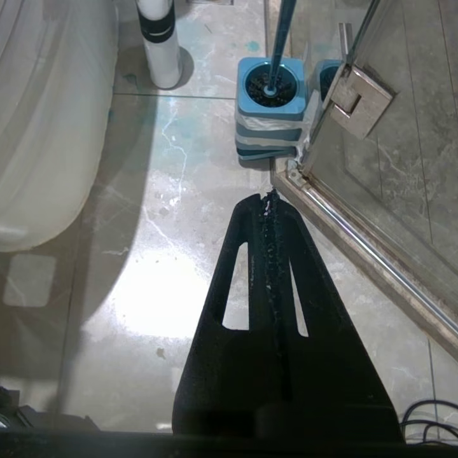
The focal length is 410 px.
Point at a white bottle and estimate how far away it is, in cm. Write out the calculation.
Pixel: (153, 23)
Endpoints: (144, 45), (178, 40)
Size in the image = sqrt((178 - 144)**2 + (45 - 40)**2) = 34 px
Real size ~ 5.5 cm
Depth = focal length * real size / size in the image = 410 * 5.5 / 34 = 66.3 cm
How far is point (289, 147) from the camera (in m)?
0.646
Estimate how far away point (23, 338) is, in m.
0.643
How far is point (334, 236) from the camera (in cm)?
66.3
